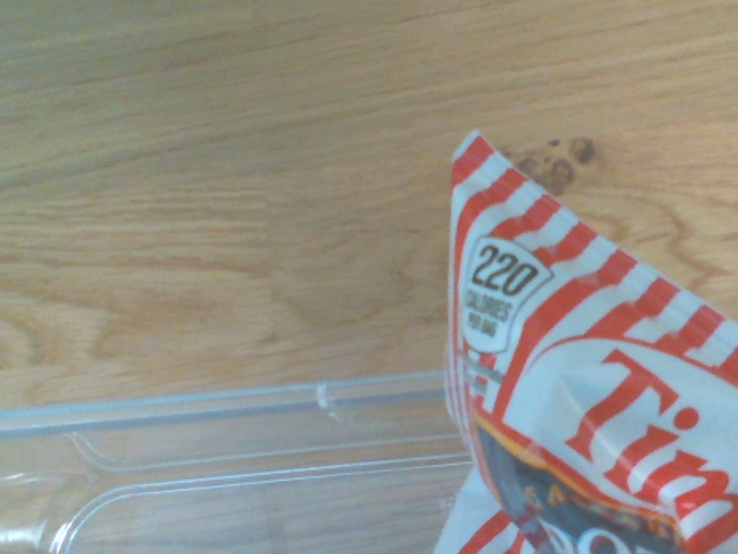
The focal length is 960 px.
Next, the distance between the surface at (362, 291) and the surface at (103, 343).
Roughly 0.073 meters
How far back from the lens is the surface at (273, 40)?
Roughly 0.280 meters
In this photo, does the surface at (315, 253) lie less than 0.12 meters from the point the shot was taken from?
No
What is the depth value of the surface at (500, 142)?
Roughly 0.266 meters
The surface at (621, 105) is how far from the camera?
Roughly 0.263 meters
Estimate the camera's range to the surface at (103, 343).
Roughly 0.273 meters
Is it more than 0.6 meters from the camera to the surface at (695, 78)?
No
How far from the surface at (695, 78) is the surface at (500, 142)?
Roughly 0.056 meters
